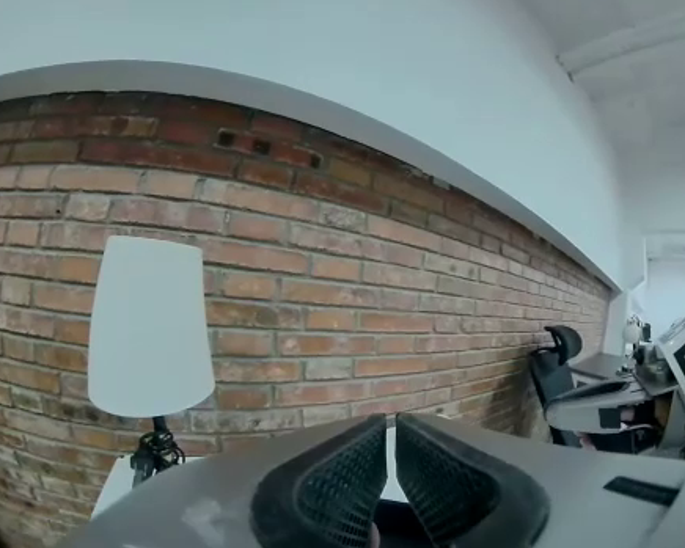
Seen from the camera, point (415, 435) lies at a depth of 8.0 cm.
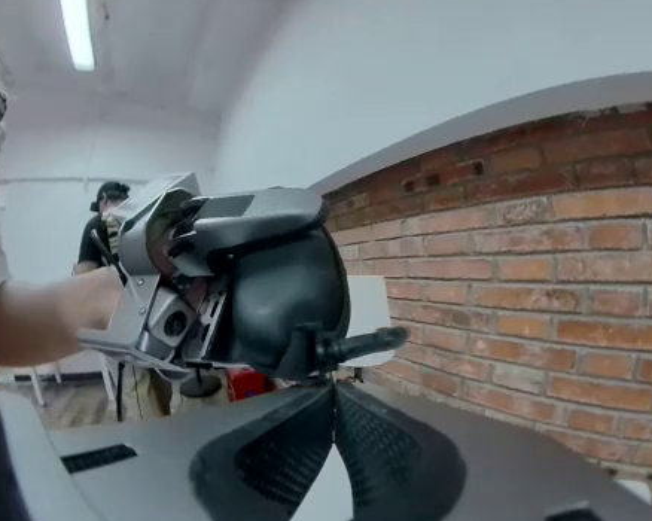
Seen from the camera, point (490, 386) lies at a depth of 38.4 cm.
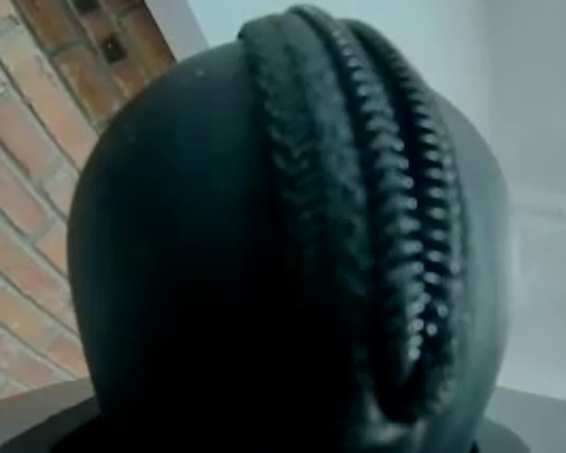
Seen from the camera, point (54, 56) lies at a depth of 32.2 cm.
